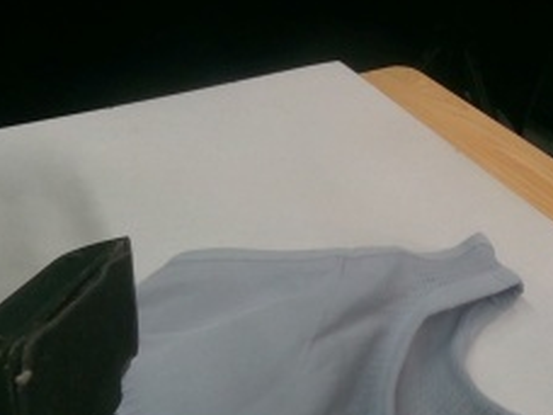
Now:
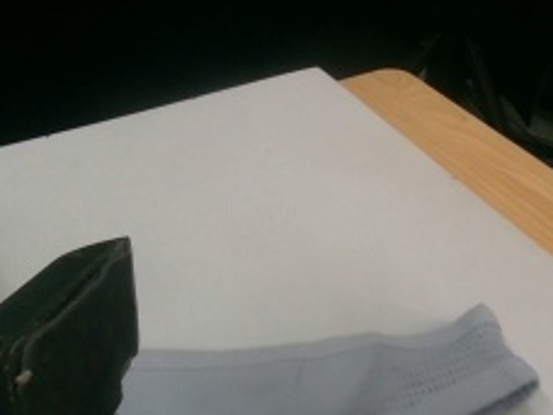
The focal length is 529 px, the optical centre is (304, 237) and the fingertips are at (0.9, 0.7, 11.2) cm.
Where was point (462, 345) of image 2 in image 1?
[463, 259]
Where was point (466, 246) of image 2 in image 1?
[468, 198]
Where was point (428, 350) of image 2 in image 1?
[438, 260]
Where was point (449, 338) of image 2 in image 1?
[453, 255]
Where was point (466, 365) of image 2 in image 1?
[466, 270]
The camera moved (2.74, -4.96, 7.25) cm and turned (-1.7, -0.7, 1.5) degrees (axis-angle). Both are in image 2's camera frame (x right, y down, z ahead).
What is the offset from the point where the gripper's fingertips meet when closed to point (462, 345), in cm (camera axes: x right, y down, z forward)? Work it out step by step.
Match in image 1: (463, 259)
Lens distortion: small
With the camera's turn undone = (463, 259) rotated by (1.7, 0.7, -1.5) degrees = (470, 239)
Shift in y = 239 - 345 = -106 px
Pixels from centre = 239 - 237 = 2 px
Depth = (focal length × move down - pixels from centre × move ahead) / shift = (529 × (-4.96) - 2 × 7.25) / (-106) = (-2623.84 - 14.5) / (-106) = -2638.34 / (-106) = 24.9 cm
Right of the camera = (x - centre x) × depth / focal length = (462 - 304) × 24.9 / 529 = 7.4 cm
Down from the camera = (y - centre y) × depth / focal length = (345 - 237) × 24.9 / 529 = 5.1 cm
Offset = (right, down, depth) - fingertips = (7.4, 5.1, 24.9) - (0.9, 0.7, 11.2) = (6.5, 4.4, 13.7) cm
Between the fingers? no
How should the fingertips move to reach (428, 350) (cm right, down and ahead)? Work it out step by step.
Match in image 1: (438, 260)
Lens distortion: small
With the camera's turn undone = (438, 260) rotated by (1.7, 0.7, -1.5) degrees = (445, 241)
Shift in y = 241 - 350 = -109 px
Pixels from centre = 241 - 237 = 4 px
Depth = (focal length × move down - pixels from centre × move ahead) / shift = (529 × (-4.96) - 4 × 7.25) / (-109) = (-2623.84 - 29) / (-109) = -2652.84 / (-109) = 24.3 cm
Right of the camera = (x - centre x) × depth / focal length = (428 - 304) × 24.3 / 529 = 5.7 cm
Down from the camera = (y - centre y) × depth / focal length = (350 - 237) × 24.3 / 529 = 5.2 cm
Offset = (right, down, depth) - fingertips = (5.7, 5.2, 24.3) - (0.9, 0.7, 11.2) = (4.8, 4.5, 13.1) cm
Between the fingers? no
